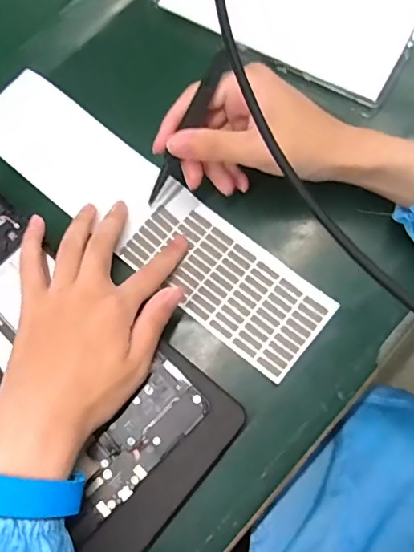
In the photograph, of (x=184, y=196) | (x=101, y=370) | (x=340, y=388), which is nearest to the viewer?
(x=101, y=370)

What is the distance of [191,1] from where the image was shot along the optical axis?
443 mm

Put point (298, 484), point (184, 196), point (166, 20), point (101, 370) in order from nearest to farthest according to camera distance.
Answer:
point (101, 370), point (184, 196), point (166, 20), point (298, 484)

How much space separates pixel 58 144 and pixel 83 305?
0.162 meters

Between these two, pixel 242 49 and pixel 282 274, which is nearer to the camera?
pixel 282 274

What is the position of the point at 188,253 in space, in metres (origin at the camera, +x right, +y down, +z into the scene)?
(-0.014, -0.016, 0.368)

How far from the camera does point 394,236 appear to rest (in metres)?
0.360

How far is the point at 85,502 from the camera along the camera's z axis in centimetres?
30.1

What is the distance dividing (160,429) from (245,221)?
161 mm

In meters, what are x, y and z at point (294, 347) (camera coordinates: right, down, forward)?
(0.061, 0.050, 0.345)

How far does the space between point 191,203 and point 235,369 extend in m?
0.129

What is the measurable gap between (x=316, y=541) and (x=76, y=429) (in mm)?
280

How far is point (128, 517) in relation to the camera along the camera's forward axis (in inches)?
11.71

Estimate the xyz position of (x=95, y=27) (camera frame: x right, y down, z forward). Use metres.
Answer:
(-0.095, -0.211, 0.419)

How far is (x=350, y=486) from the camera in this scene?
46.1 cm

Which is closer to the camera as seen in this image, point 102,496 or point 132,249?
point 102,496

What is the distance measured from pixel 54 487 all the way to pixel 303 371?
175 millimetres

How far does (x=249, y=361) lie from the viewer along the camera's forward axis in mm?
345

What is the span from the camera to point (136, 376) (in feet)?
0.985

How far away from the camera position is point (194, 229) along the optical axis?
1.226ft

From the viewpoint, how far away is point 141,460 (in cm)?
30.6

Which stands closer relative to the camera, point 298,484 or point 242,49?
point 242,49

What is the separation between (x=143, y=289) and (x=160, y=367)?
0.052 metres
